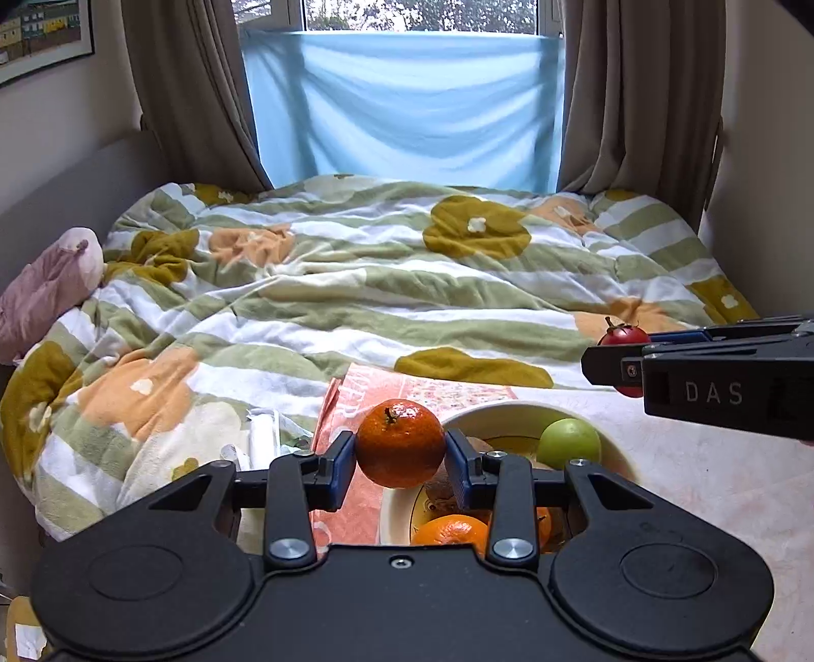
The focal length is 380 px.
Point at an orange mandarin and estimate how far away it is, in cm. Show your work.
Pixel: (400, 442)
Opposite edges: (355, 443), (445, 443)
Span in pixels = 445 − 355 = 90 px
Real span ≈ 3.3 cm
Depth = focal length × real span ÷ span in pixels = 380 × 3.3 ÷ 90 = 13.9 cm
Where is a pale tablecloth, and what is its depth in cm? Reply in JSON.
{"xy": [701, 483], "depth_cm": 25.2}
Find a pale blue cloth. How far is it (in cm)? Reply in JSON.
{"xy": [401, 106], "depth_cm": 116.5}
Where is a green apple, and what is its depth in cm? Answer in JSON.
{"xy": [569, 442], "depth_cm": 24.5}
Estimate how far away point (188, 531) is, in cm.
6.1
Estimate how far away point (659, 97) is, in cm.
76.9
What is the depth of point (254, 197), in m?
1.242
